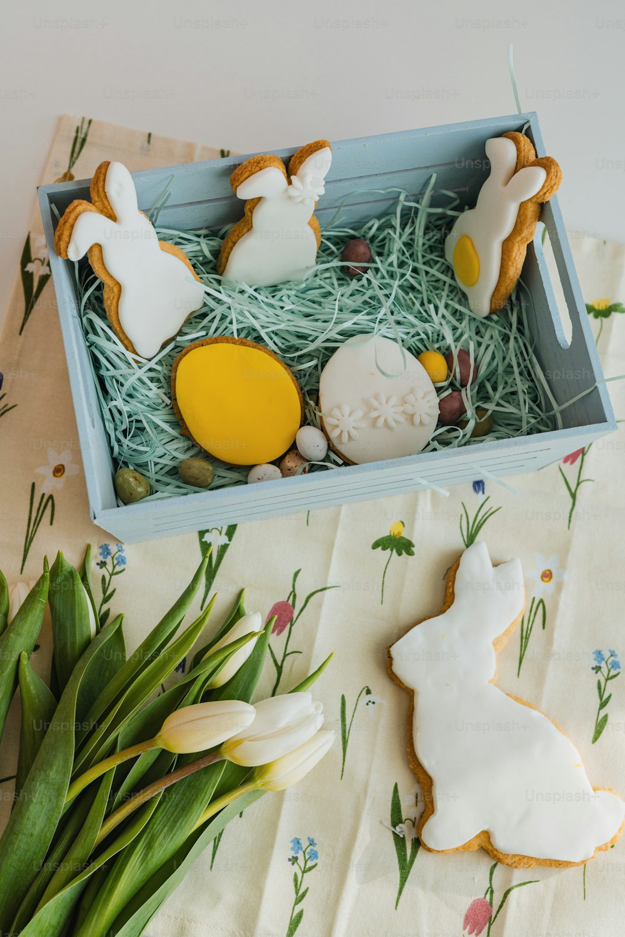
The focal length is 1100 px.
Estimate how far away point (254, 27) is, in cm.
72.8
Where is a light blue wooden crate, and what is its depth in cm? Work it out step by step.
Position in the image: (362, 479)
Opposite edges: (72, 385), (578, 287)
Size in pixels = sqrt((578 - 72)**2 + (385 - 287)**2) = 515 px
True size ~ 28.6 cm
Depth = focal length * true size / size in pixels = 1100 * 28.6 / 515 = 61.1 cm
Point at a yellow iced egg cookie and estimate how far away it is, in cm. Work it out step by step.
Position in the image: (236, 400)
Opposite edges: (180, 353), (290, 445)
Size in pixels = sqrt((290 - 180)**2 + (445 - 353)**2) = 143 px
True size ~ 8.1 cm
Depth = focal length * true size / size in pixels = 1100 * 8.1 / 143 = 62.3 cm
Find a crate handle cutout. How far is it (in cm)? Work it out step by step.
Position in the image: (553, 286)
Opposite edges: (538, 222), (567, 348)
Size in pixels = sqrt((567 - 538)**2 + (348 - 222)**2) = 129 px
True size ~ 7.9 cm
Depth = focal length * true size / size in pixels = 1100 * 7.9 / 129 = 67.4 cm
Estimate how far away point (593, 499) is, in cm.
66.4
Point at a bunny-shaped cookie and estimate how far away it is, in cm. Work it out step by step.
Position in the image: (129, 262)
Opposite edges: (92, 179), (170, 337)
Size in pixels = sqrt((170 - 92)**2 + (337 - 179)**2) = 176 px
True size ~ 9.6 cm
Depth = focal length * true size / size in pixels = 1100 * 9.6 / 176 = 60.0 cm
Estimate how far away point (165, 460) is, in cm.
62.3
